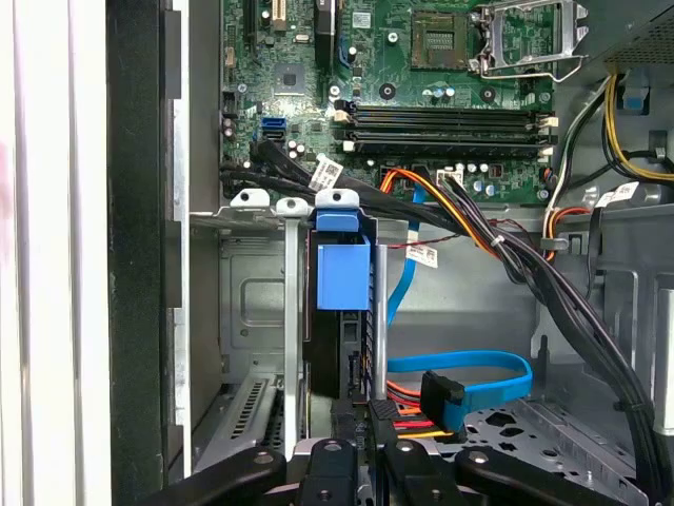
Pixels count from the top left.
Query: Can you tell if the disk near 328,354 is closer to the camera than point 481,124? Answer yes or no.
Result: Yes.
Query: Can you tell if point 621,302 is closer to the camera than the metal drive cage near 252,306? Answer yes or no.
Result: Yes.
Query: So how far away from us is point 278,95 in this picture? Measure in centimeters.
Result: 30.2 cm.
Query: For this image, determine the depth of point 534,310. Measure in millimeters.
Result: 335 mm.
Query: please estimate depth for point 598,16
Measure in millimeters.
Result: 272 mm.
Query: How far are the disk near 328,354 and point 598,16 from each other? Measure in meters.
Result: 0.284 m.
